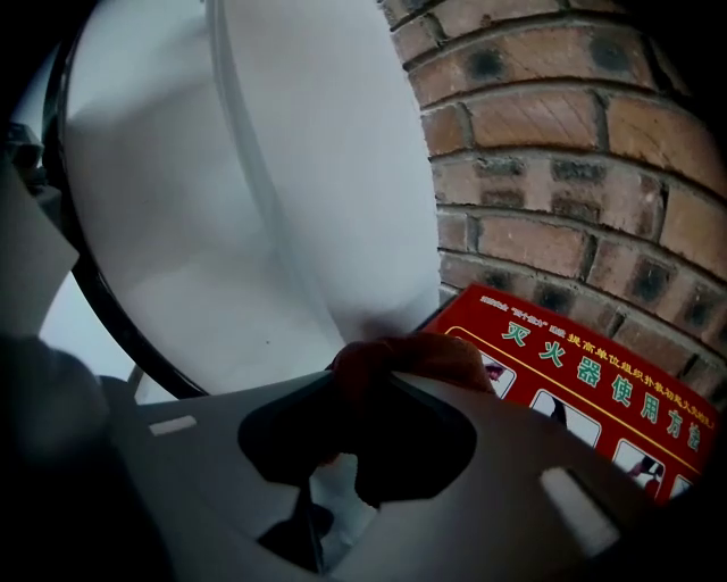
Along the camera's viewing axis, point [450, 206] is 0.187m out.
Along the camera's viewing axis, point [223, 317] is 0.270m out.
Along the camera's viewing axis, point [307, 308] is 0.363m out.
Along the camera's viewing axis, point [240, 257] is 0.260m out.
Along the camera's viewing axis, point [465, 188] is 0.159m out.
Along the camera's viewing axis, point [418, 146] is 0.159m out.
